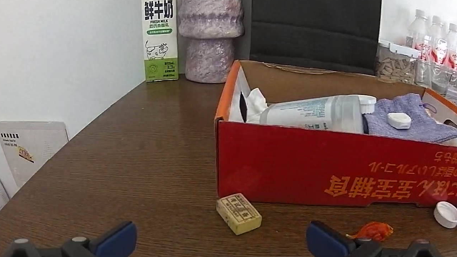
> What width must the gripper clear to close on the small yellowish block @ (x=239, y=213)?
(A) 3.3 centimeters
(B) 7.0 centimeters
(A)
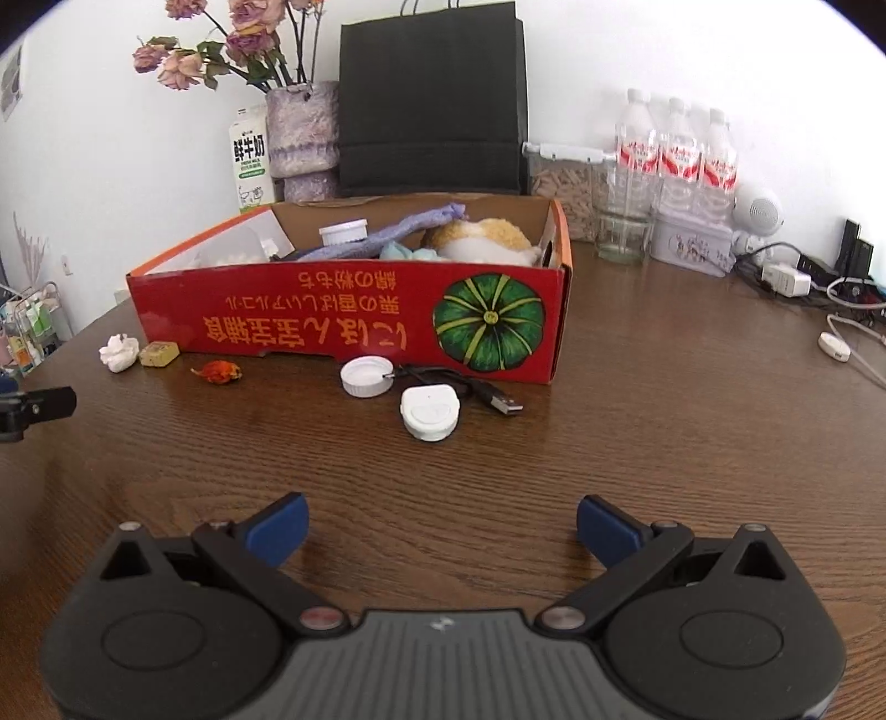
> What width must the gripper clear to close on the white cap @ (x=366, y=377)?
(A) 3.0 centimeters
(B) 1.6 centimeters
(A)
